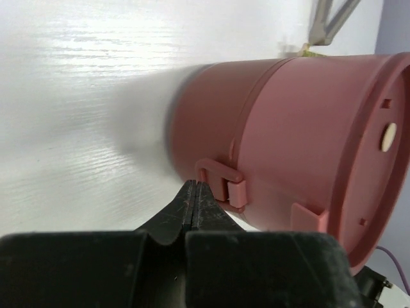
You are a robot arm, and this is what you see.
How far back from the lens is the lunch box at pixel (281, 141), in millimeters? Roughly is fine. Write numbers in words. one hundred forty millimetres
Need depth of the surface at (84, 204) from the camera. (Unit: millimeters) Roughly is fine. Write numbers in words. two hundred millimetres
What distance separates the surface at (378, 63) from the camera, in millimeters? Roughly is fine. Write numbers in words. one hundred twenty-seven millimetres
The surface at (317, 227) and the lunch box at pixel (281, 141): distance, in millimeters? Roughly is fine. Write numbers in words. forty-eight millimetres
